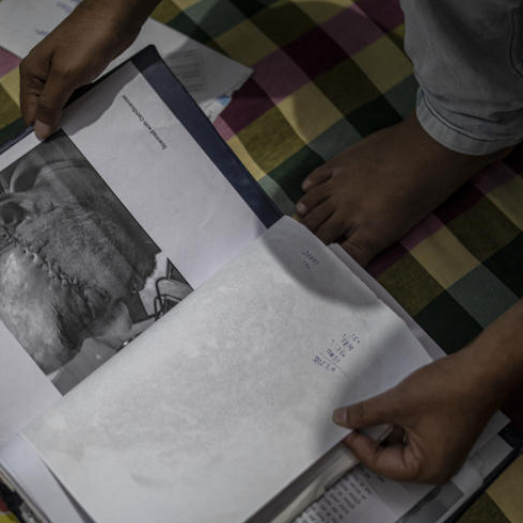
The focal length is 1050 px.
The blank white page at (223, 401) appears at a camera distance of 0.815 meters.
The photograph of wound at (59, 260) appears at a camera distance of 0.875 meters.
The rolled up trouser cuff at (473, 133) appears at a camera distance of 0.934 meters.
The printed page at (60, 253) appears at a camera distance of 0.877 meters.
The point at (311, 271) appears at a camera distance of 0.856 meters.
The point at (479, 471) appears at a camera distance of 0.851 meters.
